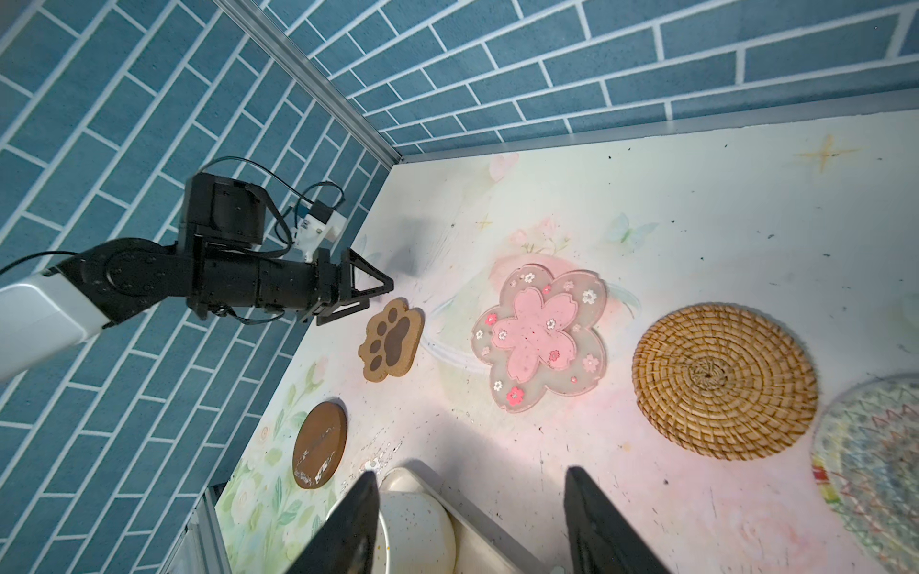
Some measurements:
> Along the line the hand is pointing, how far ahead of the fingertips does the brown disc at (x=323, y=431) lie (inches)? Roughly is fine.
11in.
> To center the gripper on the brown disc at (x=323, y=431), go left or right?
Left.
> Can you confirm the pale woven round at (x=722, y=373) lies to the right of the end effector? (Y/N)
Y.
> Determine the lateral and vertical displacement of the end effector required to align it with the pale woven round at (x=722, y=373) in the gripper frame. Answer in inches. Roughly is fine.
8in right and 3in down.
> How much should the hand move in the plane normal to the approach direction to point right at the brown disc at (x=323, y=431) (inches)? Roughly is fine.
8in left and 11in down.
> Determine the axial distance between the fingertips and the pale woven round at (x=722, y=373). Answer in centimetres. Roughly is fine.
13cm.
